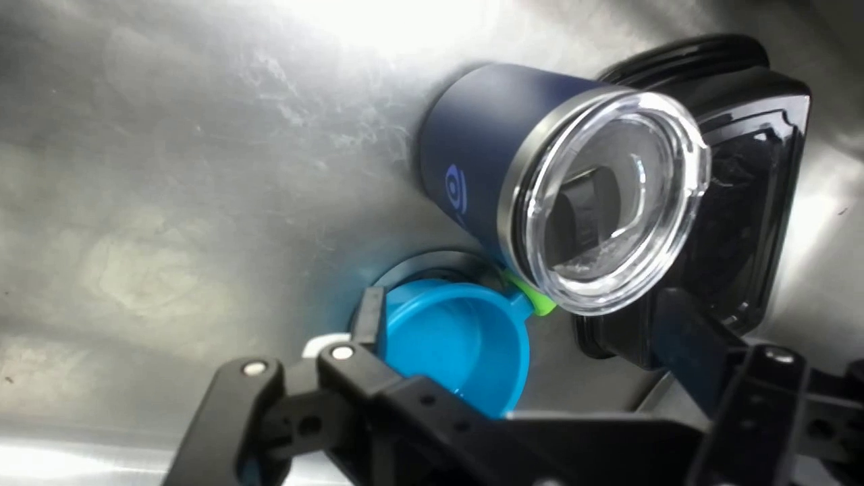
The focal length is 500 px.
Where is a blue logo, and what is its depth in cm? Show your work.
Location: (454, 179)
Opposite edges: (452, 165), (460, 213)
Apparent size = sqrt((460 - 452)^2 + (213 - 165)^2) = 49 px
Actual size: about 2.2 cm
Distance from the camera = focal length * actual size / apparent size = 500 * 2.2 / 49 = 22.4 cm
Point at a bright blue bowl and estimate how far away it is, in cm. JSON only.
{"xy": [457, 335], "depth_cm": 32.6}
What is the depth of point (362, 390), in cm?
9.9
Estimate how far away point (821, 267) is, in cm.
39.3
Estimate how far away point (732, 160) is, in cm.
27.8
